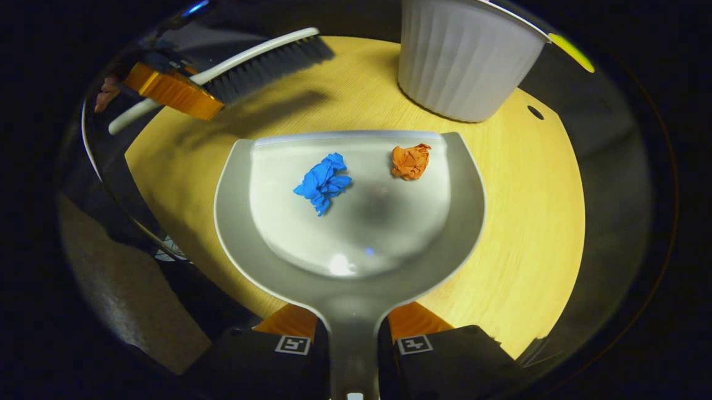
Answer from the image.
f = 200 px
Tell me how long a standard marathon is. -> About 42.2 kilometres
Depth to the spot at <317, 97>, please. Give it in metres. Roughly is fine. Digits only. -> 0.26
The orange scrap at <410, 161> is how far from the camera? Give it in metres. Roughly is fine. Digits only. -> 0.16
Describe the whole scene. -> A wide-angle view looks down on a light wooden tabletop, with a pale dustpan held by a gripper in the middle. A blue and an orange crumpled scrap lie in the pan. A brush held by another orange gripper is at the upper left, and a whitish ribbed bin stands at the upper right.
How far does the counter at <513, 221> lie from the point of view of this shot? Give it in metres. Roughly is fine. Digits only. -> 0.18
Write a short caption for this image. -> Sweeping up crumpled scraps with a brush and dustpan.
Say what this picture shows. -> A gripper holds a pale grey dustpan with two crumpled scraps in it, one blue and one orange, over a wooden surface.
